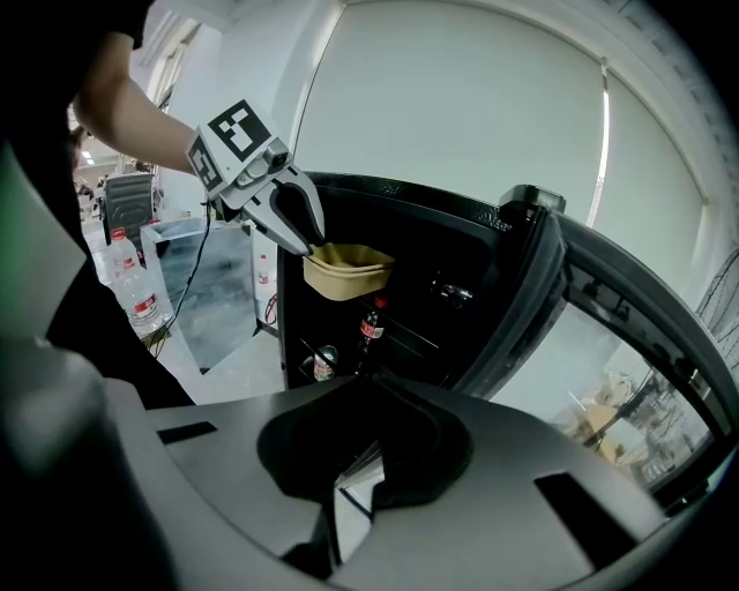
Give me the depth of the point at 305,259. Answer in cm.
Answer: 27.3 cm
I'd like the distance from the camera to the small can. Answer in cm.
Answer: 43.3 cm
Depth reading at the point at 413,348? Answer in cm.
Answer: 50.4 cm
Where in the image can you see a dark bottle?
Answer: 370,326
